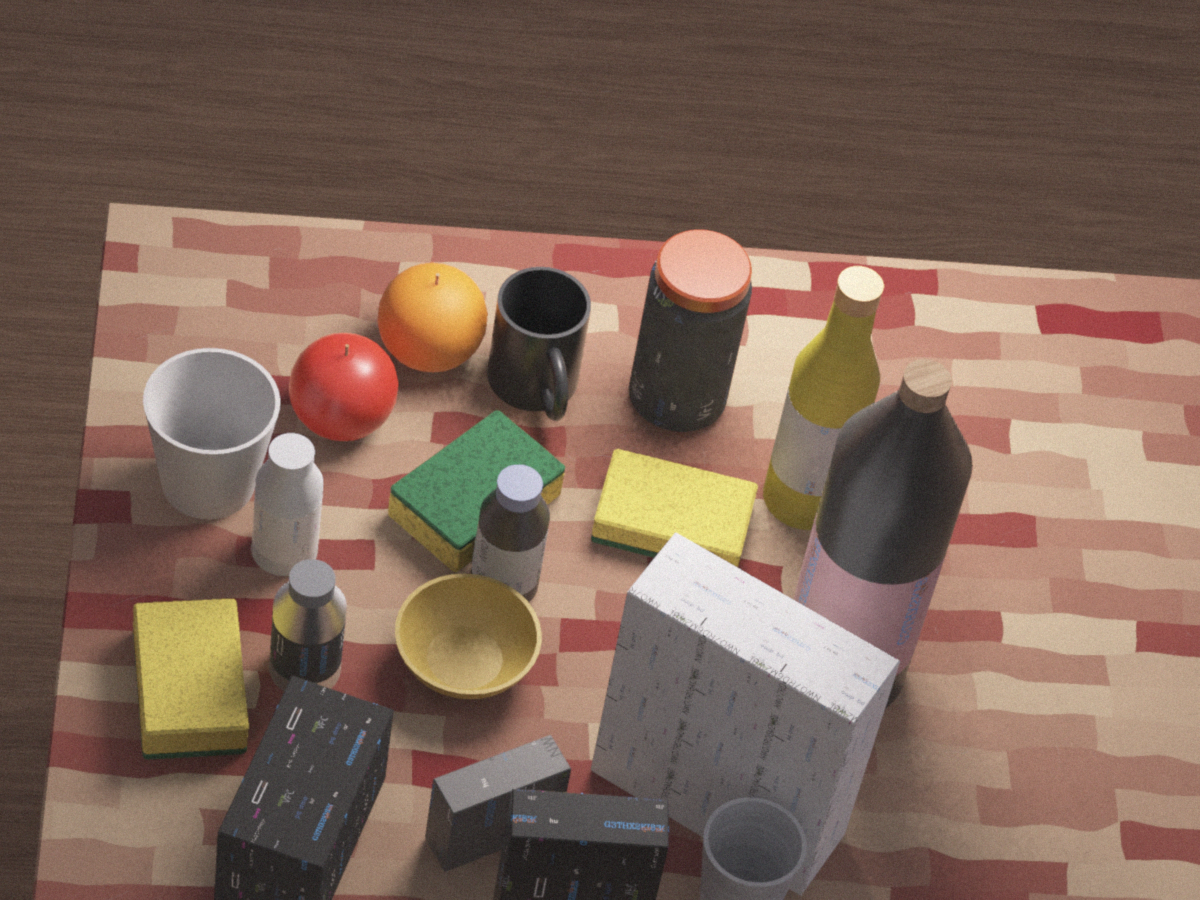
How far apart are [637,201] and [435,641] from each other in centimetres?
120.1

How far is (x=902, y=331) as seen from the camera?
2550 mm

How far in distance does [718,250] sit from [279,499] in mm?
354

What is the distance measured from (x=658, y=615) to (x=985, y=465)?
444mm

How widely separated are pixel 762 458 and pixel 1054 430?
22.2 centimetres

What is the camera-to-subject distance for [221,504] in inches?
92.65

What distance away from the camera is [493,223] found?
134.30 inches

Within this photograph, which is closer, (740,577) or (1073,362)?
(740,577)

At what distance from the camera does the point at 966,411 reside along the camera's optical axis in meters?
2.508

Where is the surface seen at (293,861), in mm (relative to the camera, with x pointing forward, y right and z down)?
(2117, -189, 254)

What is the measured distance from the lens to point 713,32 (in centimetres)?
361.5

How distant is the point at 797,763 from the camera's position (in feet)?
7.016

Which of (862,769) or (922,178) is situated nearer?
(862,769)

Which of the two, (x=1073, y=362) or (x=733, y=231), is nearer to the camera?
(x=1073, y=362)

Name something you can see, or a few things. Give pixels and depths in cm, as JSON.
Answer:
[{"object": "bottle", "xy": [824, 399], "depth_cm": 231.4}]

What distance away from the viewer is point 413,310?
7.942ft

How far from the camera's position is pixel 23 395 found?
3209 millimetres

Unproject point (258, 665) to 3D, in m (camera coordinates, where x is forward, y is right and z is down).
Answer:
(2.298, -0.229, 0.144)
